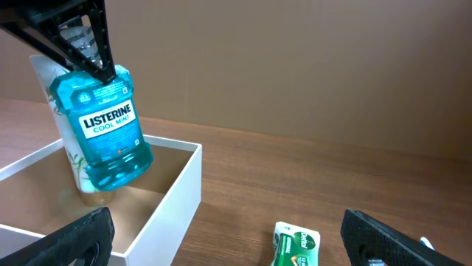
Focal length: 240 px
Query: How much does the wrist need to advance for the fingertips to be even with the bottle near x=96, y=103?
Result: Close to 14.9 centimetres.
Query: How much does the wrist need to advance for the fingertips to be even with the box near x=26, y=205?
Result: Close to 14.3 centimetres.
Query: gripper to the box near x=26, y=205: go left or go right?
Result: My answer: left.
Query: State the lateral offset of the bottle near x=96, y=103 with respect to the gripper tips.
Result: Maybe 13.5 centimetres left.
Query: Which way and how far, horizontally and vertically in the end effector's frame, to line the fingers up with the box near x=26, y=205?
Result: Move 24.4 centimetres left and 12.3 centimetres down.
